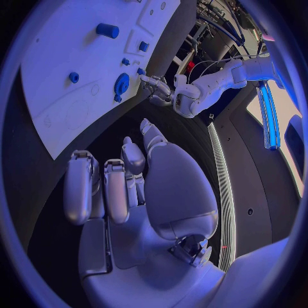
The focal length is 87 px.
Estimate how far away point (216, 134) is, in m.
2.079
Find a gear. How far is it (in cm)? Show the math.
Location: (120, 84)
Endpoints: (116, 94), (127, 74)
Apparent size = √((127 - 116)² + (94 - 74)²) = 23 px
True size ≈ 5.9 cm
Depth = focal length × true size / apparent size = 87 × 5.9 / 23 = 22.3 cm
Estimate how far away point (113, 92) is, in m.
0.227
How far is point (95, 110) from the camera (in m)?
0.199
